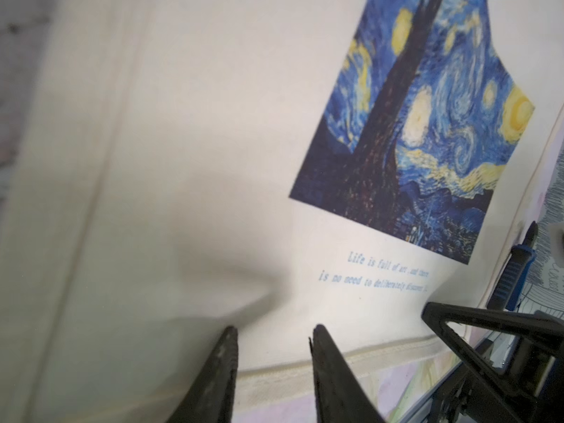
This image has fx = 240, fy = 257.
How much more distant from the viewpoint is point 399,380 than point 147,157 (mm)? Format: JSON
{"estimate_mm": 159}
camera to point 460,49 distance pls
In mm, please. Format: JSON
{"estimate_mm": 129}
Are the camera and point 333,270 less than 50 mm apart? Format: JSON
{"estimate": false}
